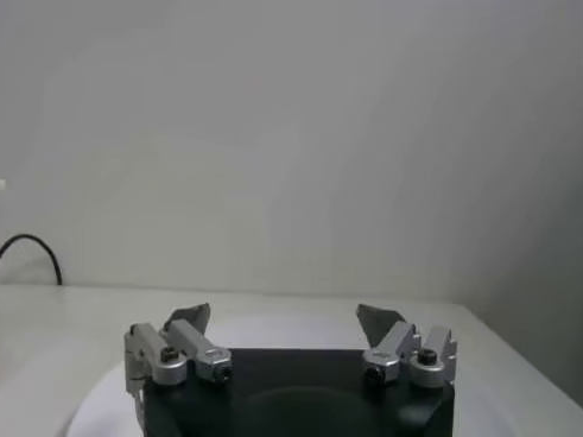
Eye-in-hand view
Are the camera and pixel <544, 59> separated by more than 1m?
No
Find the depth of pixel <196, 30>. (Unit: m) Just the number.
0.550
I want to know how far pixel <214, 78> is from the camera. (Unit: m) Just the number.
0.560
How far is pixel <61, 38> from where the picture was taken? (Unit: m) Just the number.
0.555
